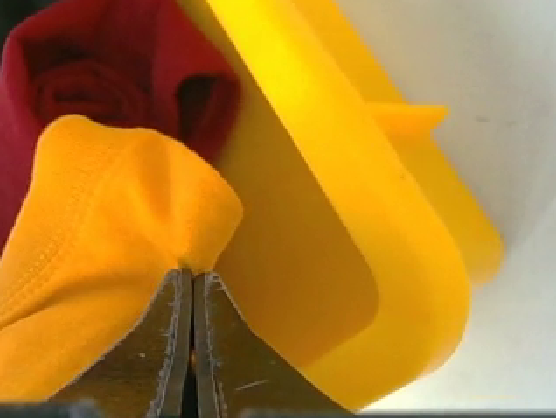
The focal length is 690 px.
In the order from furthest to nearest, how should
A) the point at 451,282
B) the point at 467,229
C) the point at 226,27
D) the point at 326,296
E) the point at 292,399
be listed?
the point at 326,296, the point at 467,229, the point at 226,27, the point at 451,282, the point at 292,399

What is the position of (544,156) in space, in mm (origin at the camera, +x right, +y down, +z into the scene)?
(60, -12, 164)

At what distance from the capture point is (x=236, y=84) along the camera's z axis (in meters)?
0.224

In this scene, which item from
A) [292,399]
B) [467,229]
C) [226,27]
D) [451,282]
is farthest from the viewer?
[467,229]

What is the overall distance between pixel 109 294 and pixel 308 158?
0.181ft

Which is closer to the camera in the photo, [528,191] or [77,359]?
[77,359]

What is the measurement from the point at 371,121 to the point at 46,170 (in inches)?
3.10

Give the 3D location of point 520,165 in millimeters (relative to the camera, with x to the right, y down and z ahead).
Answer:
(56, -10, 167)

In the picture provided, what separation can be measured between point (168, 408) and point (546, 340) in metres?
0.118

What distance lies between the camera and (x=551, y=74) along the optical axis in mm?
161

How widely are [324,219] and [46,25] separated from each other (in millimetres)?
106

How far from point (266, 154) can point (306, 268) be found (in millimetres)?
38

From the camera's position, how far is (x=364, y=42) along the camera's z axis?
0.193m

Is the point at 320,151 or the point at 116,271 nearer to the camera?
the point at 320,151

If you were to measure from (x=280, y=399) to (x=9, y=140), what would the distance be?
156 millimetres

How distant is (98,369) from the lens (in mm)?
88

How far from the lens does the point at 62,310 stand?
14.8 cm

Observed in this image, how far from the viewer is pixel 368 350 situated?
4.92 inches

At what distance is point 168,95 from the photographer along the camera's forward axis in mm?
224

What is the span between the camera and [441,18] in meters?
0.177

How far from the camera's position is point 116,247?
15.2 centimetres

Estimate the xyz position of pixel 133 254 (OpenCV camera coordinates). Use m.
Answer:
(-0.033, 0.010, 0.152)

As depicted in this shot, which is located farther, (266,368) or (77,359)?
(77,359)
